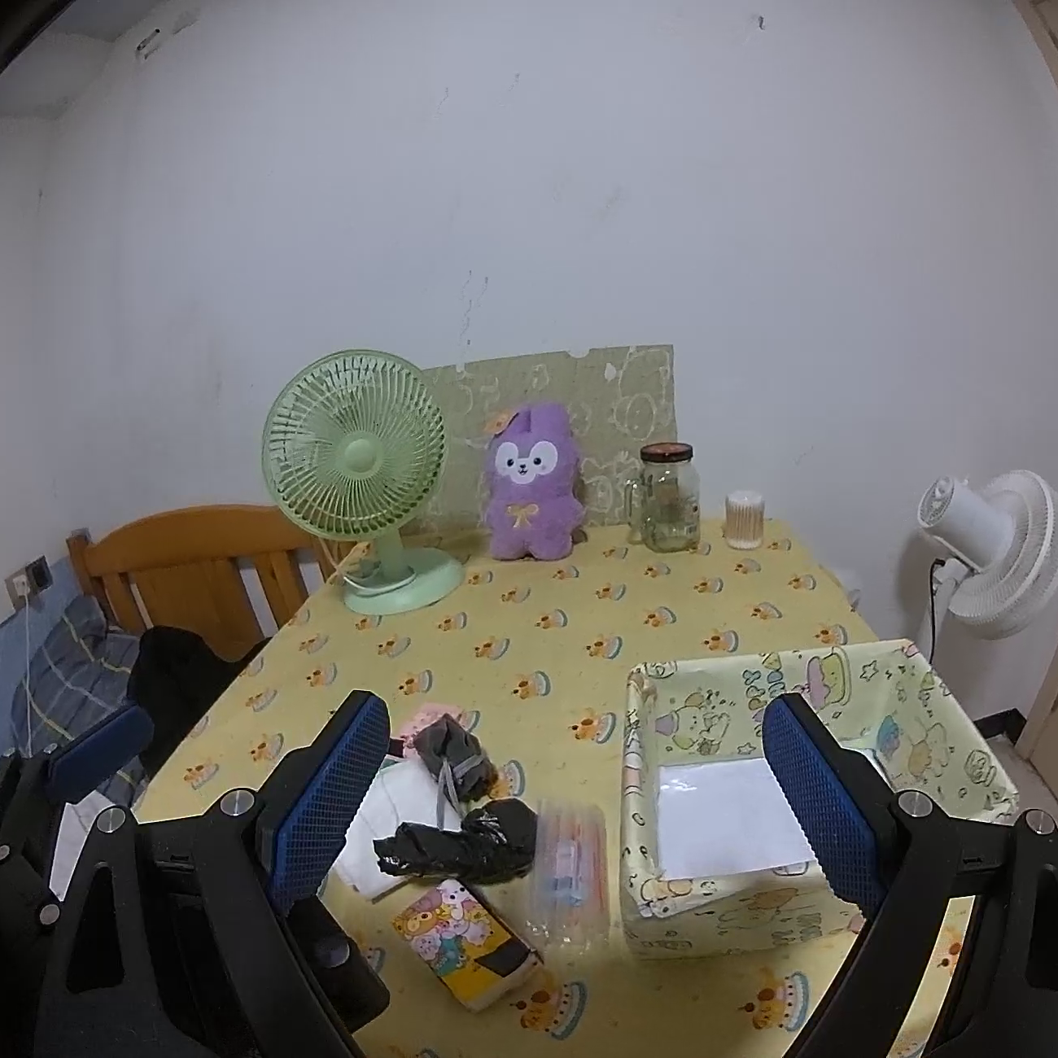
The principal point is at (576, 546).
Prompt: Locate the white fan in 3D relative to the camera. Output x, y, z in inches, where the axes are x right, y down, z forward.
Response: (26.7, -1.9, 22.5)

Prompt: Using the camera axes x right, y down, z forward, what are the x, y, z coordinates of the purple plush bunny in inches?
Response: (-2.4, -2.4, 27.1)

